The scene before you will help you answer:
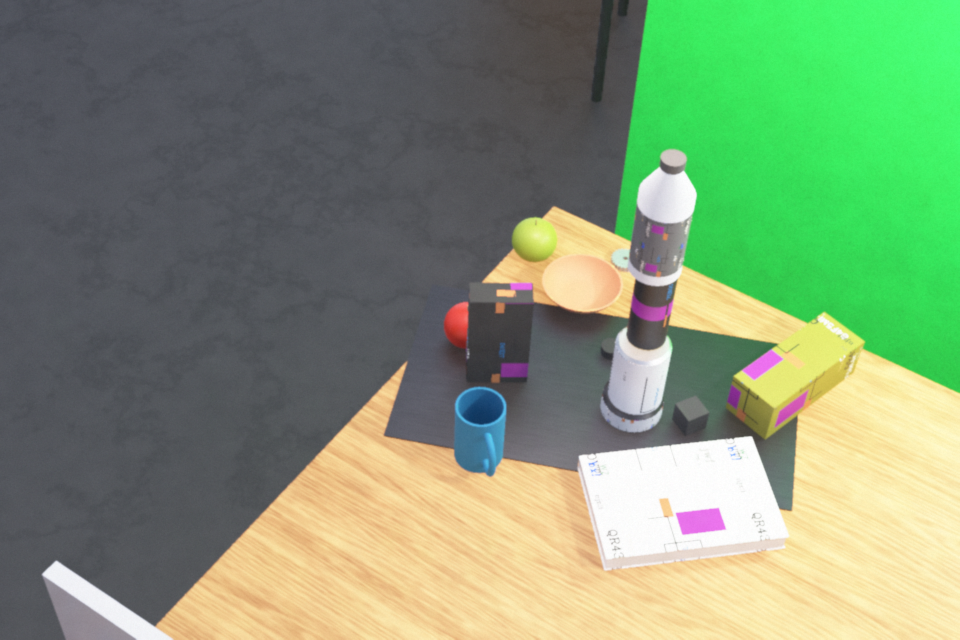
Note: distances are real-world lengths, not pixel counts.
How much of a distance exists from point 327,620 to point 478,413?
345mm

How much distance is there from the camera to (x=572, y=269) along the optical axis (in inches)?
82.28

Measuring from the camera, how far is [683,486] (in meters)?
1.802

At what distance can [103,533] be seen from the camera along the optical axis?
250.0cm

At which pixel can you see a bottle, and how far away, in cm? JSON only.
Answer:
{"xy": [662, 222], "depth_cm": 162.0}

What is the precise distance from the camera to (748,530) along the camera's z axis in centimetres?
175.8

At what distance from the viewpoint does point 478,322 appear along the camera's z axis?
6.086ft

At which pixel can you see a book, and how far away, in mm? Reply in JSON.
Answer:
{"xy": [680, 503], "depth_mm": 1783}

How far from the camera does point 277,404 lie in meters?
2.718

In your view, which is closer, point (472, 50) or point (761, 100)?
point (761, 100)

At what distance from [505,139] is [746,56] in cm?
119.2

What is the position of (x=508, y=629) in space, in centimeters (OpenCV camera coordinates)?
(3.5, 37.8, 168.2)

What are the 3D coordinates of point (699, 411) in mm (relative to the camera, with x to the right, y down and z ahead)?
(300, 125, 1880)

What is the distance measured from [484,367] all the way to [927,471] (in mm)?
620

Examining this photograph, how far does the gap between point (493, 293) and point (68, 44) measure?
2.079m

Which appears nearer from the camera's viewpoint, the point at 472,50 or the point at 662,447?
the point at 662,447

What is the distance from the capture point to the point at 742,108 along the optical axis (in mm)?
2226

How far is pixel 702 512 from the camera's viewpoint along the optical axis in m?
1.775

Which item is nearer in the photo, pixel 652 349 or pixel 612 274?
pixel 652 349
